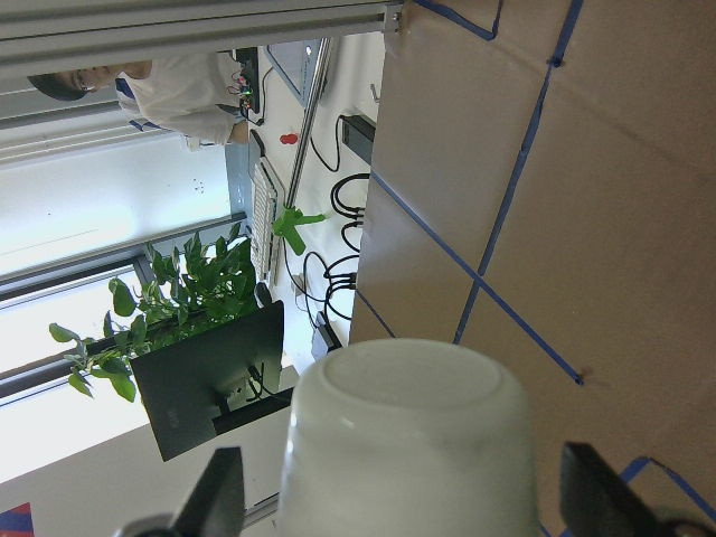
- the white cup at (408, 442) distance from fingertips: 4.9 cm
